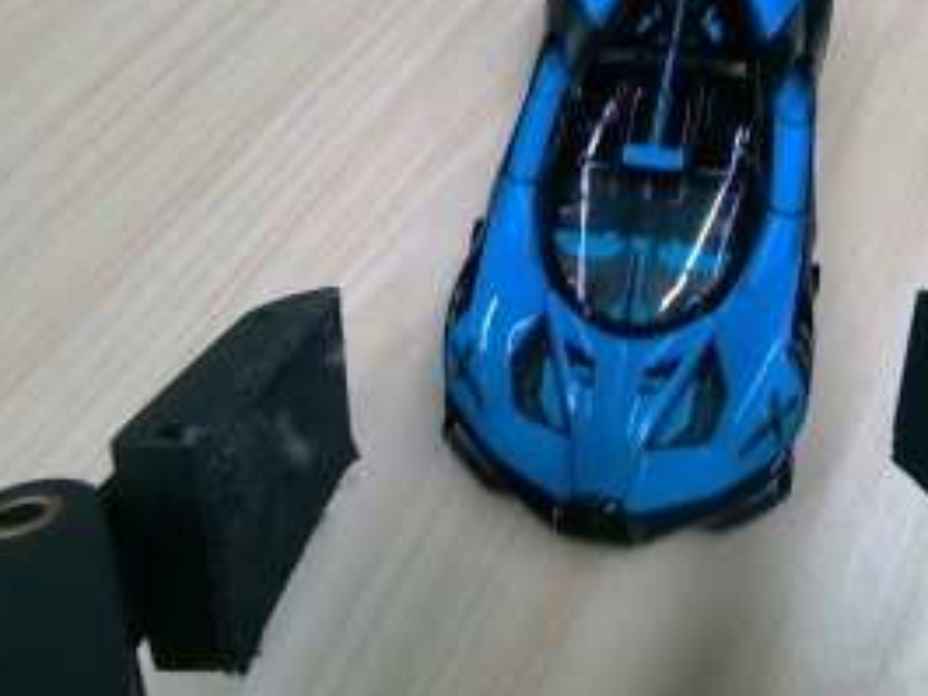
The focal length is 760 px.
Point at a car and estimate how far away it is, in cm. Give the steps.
Location: (632, 320)
Edges: (487, 199), (815, 224)
Size in the image = √((815 − 487)² + (224 − 199)²) = 329 px
Real size ≈ 6.5 cm
Depth = focal length × real size ÷ size in the image = 760 × 6.5 ÷ 329 = 15.0 cm
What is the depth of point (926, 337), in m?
0.093
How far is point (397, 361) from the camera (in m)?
0.165
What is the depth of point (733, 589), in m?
0.137
